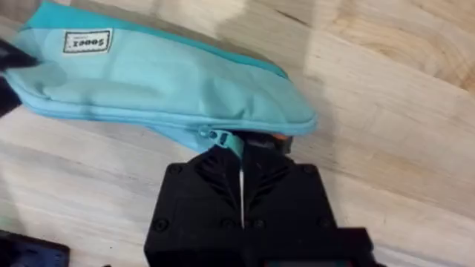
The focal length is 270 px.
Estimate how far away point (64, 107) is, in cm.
16.5
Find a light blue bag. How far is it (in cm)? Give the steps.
Position in the image: (122, 73)
Opposite edges: (28, 53), (314, 125)
Size in the image = √((314 - 28)² + (125 - 53)²) = 295 px
Real size ≈ 21.0 cm
Depth = focal length × real size / size in the image = 270 × 21.0 / 295 = 19.2 cm
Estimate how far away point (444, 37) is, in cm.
24.6
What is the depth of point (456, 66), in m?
0.258
